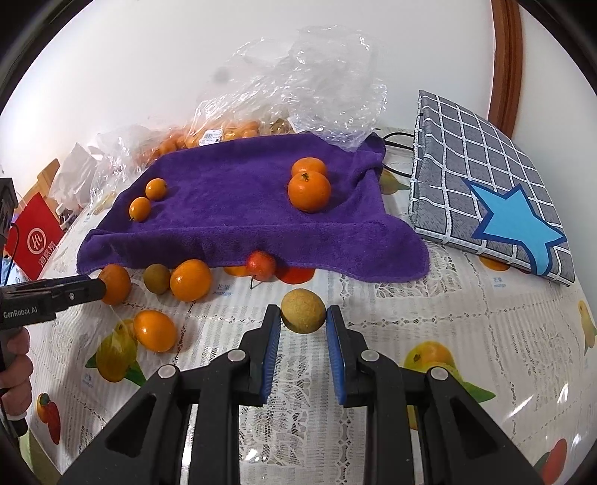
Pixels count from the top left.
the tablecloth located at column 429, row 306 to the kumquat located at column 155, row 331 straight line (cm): 20.1
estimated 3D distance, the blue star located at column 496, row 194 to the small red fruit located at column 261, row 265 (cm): 28.7
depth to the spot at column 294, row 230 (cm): 16.7
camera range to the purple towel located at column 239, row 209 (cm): 24.2
